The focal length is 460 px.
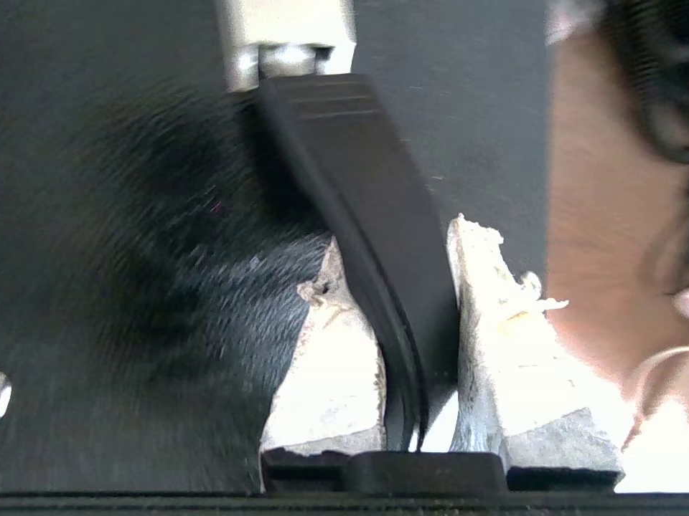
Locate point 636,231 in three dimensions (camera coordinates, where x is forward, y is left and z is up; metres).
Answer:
(0.620, -0.407, 0.036)

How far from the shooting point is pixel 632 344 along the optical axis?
659mm

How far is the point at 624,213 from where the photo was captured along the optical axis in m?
0.61

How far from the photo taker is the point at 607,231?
1.992ft

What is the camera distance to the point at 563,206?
0.58 meters

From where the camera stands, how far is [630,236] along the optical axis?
0.62 meters

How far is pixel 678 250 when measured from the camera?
2.113 feet

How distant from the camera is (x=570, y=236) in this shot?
0.59 metres

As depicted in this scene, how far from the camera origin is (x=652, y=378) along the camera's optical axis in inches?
26.87

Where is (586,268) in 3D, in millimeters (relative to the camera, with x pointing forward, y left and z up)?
(610, -327, -14)

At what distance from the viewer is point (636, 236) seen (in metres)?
0.62
